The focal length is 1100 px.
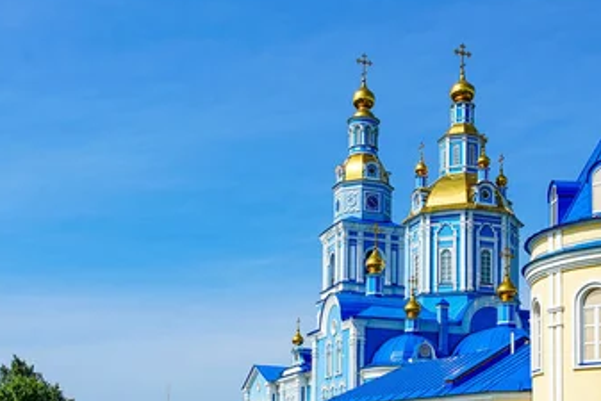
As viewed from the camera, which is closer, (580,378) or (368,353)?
(580,378)

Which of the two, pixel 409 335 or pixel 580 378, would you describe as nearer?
pixel 580 378

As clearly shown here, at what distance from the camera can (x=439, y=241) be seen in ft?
166

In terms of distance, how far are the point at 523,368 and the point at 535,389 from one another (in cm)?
423

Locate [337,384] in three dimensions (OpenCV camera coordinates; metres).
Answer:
(1.73, 8.52, 50.82)

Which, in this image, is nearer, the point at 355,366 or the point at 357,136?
the point at 355,366

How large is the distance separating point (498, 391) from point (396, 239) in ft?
96.8

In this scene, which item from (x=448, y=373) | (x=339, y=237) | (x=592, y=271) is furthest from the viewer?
(x=339, y=237)

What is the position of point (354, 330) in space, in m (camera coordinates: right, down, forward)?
(2.40, 5.86, 49.41)

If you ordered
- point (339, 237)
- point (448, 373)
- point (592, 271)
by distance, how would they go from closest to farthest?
point (592, 271)
point (448, 373)
point (339, 237)

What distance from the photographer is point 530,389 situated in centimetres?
2768

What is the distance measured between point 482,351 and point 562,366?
33.5 feet

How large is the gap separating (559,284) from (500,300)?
2050 cm

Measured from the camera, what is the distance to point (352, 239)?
57.3m

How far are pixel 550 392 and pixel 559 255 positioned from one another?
3084 mm

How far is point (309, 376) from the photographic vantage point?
193 feet

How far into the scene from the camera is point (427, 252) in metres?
50.7

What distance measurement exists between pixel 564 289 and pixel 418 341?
76.9 feet

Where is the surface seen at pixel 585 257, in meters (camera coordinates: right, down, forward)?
(6.07, 1.21, 23.10)

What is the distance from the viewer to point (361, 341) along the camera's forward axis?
49263 mm

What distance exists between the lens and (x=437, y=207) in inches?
1986

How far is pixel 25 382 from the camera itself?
45.6 metres

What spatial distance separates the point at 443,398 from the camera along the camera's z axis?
3143 centimetres
